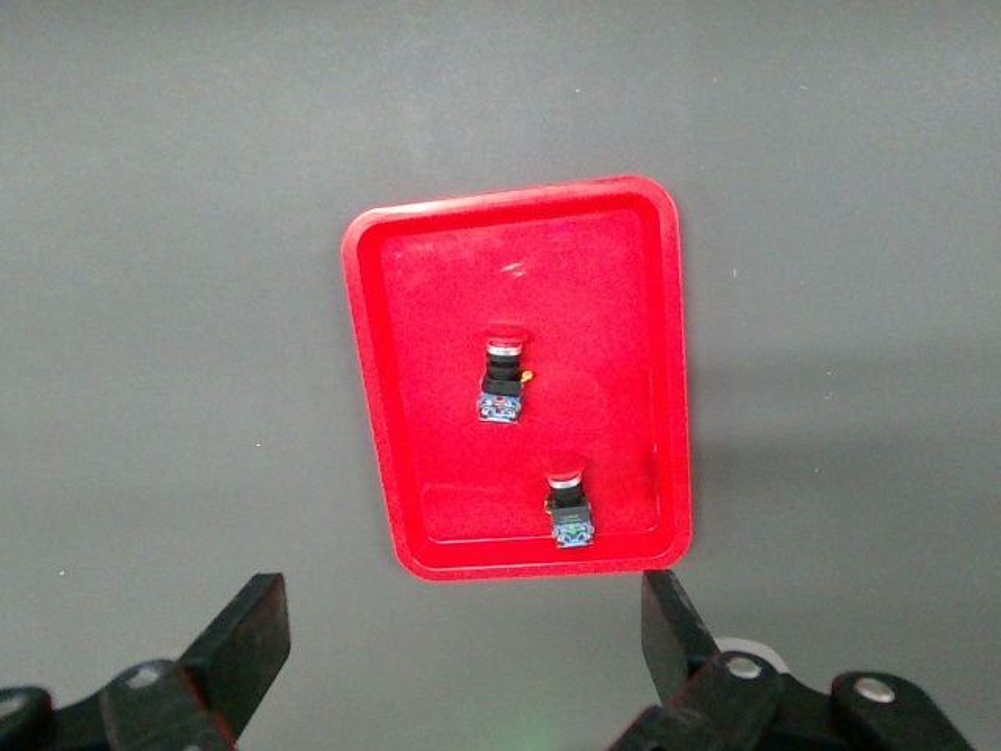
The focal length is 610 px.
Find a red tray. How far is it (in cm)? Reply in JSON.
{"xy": [571, 266], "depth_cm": 49.8}
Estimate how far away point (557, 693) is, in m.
0.61
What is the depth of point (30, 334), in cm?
56.0
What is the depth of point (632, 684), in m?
0.59
